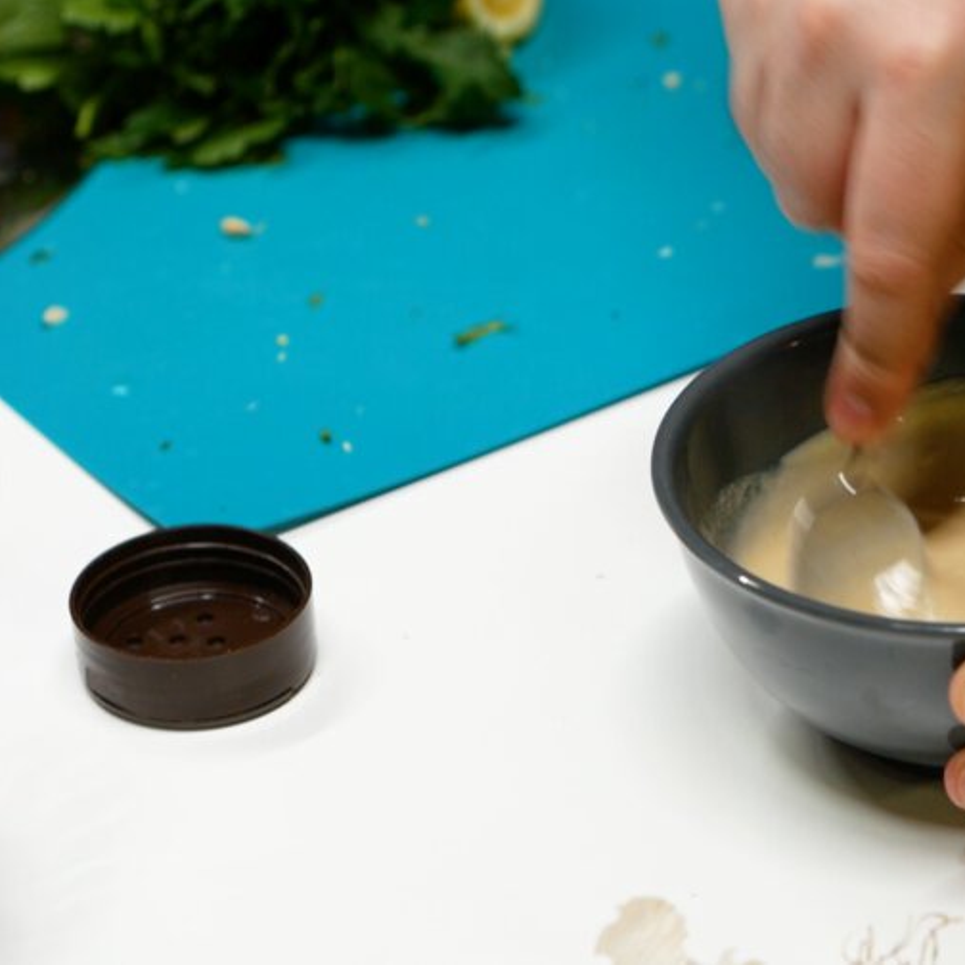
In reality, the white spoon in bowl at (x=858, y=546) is 35 mm wide.
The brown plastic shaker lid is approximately 55 mm in width.
